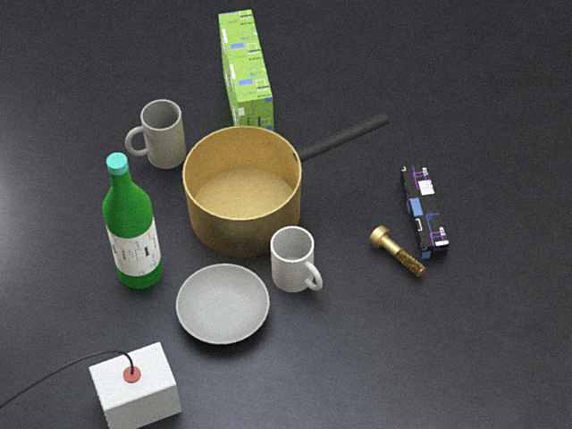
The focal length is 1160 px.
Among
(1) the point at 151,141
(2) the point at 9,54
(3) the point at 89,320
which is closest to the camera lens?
(3) the point at 89,320

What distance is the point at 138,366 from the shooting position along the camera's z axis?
5.785ft

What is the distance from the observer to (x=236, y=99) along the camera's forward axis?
199.8 centimetres

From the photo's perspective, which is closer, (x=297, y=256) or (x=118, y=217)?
(x=118, y=217)

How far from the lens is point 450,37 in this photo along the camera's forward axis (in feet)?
7.489

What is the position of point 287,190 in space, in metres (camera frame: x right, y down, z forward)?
(0.002, -0.042, 2.067)

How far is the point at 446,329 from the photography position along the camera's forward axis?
1.902 m

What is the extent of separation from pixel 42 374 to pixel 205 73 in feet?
2.259

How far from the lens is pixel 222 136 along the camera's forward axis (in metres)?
2.019

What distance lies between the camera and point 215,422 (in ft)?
5.946

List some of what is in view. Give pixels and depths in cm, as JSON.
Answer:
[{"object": "box", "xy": [245, 71], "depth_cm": 201.5}, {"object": "pot", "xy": [251, 184], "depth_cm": 207.6}]

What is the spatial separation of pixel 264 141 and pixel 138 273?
1.062 ft

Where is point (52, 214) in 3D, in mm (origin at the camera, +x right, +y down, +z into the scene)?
(-412, -1, 2051)

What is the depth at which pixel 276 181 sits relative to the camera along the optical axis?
2.079m

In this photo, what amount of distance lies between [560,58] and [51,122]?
38.64 inches

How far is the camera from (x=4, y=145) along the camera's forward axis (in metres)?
2.144

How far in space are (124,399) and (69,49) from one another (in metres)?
0.835

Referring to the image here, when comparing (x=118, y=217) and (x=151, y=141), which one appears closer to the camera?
(x=118, y=217)
